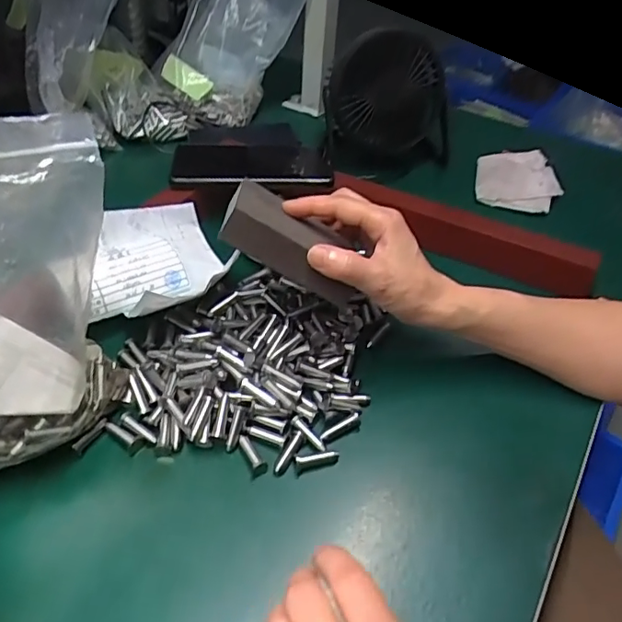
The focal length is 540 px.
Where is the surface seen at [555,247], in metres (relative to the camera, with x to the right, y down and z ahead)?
(0.212, -0.056, 0.468)

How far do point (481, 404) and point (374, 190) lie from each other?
0.236 metres

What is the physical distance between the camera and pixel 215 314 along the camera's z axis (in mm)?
436

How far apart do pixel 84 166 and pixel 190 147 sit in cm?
29.0

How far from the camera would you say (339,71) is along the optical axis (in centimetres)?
52.8

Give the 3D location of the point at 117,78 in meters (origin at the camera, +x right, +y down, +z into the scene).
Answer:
(-0.232, -0.278, 0.645)

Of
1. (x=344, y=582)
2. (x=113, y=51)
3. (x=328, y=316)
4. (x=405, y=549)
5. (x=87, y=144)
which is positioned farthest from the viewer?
(x=113, y=51)

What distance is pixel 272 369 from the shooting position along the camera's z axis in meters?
0.377

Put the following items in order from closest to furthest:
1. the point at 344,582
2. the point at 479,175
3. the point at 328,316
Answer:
the point at 344,582 < the point at 328,316 < the point at 479,175

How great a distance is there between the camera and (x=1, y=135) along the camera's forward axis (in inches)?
10.20

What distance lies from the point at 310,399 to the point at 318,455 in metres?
0.045

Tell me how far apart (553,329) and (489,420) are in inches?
3.10

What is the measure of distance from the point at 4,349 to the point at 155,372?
3.93 inches

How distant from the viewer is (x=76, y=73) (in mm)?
585

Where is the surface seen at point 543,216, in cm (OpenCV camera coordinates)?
(23.2, -9.4, 53.9)

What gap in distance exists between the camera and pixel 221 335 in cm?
41.0

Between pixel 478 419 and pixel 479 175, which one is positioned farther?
pixel 479 175

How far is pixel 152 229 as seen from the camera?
0.480 m

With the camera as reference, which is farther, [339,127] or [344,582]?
[339,127]

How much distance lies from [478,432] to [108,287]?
0.296m

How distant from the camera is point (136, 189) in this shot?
701 millimetres

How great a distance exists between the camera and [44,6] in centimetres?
55.6

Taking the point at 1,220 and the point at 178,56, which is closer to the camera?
the point at 1,220
